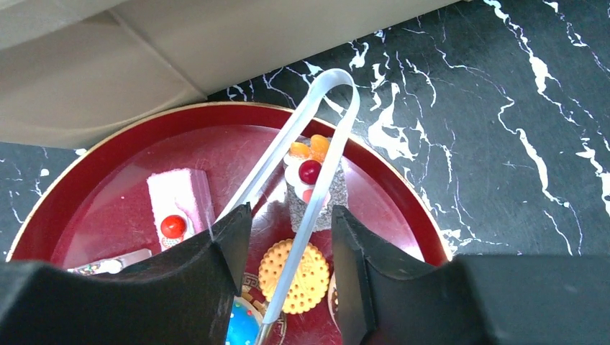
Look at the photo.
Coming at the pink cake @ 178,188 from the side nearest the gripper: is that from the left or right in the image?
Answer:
right
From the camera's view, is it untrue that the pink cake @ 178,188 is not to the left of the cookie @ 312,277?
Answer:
yes
